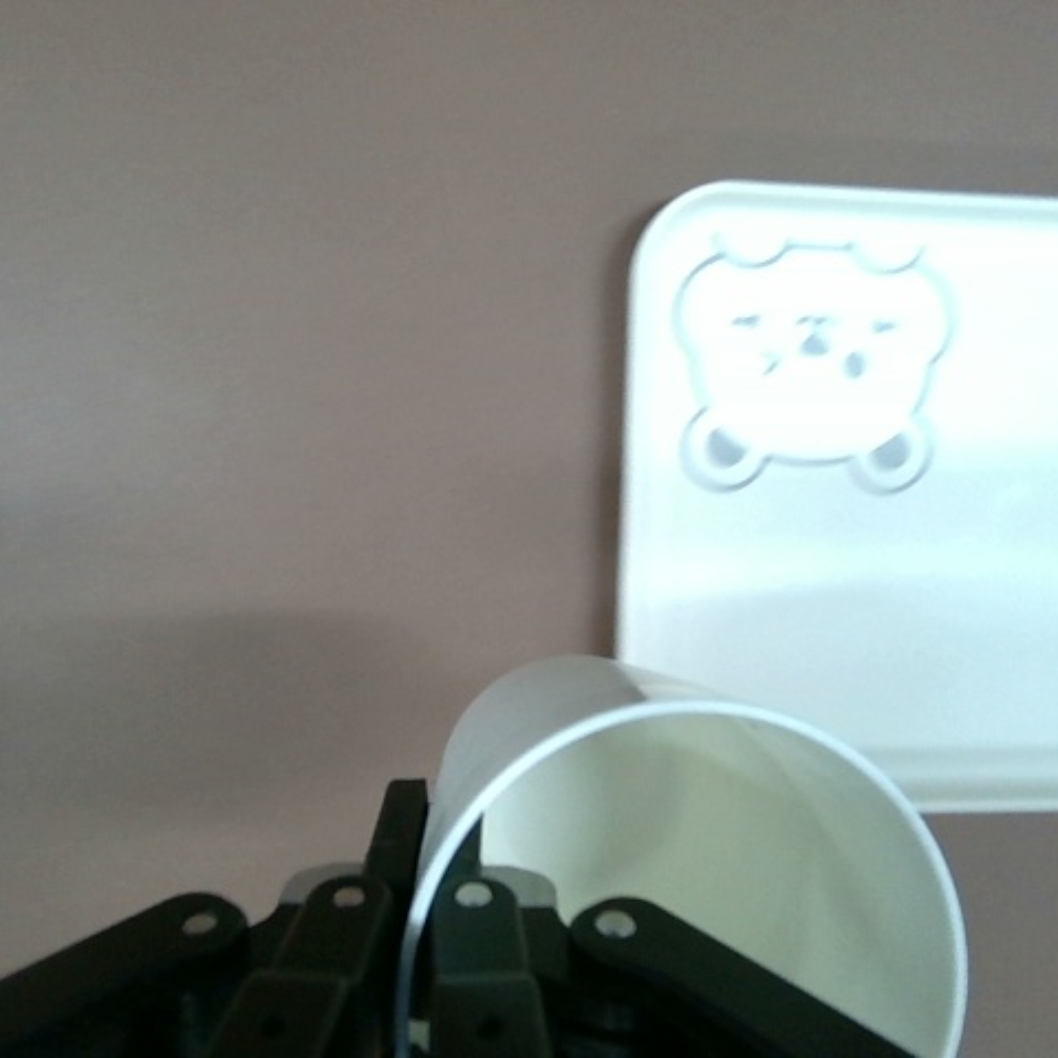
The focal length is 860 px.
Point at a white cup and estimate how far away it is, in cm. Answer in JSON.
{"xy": [613, 781], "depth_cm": 19.6}
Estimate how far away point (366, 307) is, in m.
0.292
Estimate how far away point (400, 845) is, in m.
0.138
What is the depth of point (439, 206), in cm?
29.1
